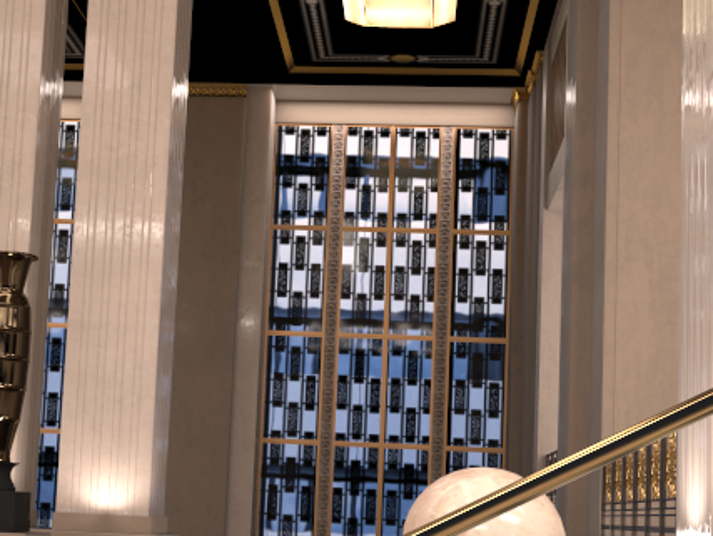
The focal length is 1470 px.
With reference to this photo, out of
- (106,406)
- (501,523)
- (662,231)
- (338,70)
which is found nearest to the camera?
(501,523)

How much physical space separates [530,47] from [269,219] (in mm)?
3944

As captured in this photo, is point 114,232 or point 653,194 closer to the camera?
point 653,194

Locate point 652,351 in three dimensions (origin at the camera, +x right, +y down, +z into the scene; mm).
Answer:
(1967, 564, 10004)

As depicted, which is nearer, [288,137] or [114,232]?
[114,232]

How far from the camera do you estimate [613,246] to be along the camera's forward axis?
10141mm

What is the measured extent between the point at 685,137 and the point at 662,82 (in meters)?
4.38

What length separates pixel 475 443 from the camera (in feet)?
58.9

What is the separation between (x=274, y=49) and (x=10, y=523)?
865 centimetres

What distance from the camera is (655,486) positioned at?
762 cm

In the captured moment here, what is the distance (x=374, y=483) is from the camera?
58.8 ft

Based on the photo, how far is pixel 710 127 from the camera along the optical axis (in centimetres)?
554

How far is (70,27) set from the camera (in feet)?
54.5

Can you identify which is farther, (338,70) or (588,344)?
(338,70)

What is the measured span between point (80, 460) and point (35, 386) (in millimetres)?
891

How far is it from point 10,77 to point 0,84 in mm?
93

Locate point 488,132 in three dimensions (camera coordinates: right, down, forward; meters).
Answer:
(1.63, -1.67, 18.59)

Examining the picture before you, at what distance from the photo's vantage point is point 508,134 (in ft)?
61.0

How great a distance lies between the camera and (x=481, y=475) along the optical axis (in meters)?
4.51

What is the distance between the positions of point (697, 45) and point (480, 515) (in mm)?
2922

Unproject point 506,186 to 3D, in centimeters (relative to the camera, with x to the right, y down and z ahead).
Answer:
(185, -100, 1847)

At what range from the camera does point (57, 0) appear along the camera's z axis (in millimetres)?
11710

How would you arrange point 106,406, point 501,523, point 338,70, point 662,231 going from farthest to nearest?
point 338,70, point 106,406, point 662,231, point 501,523
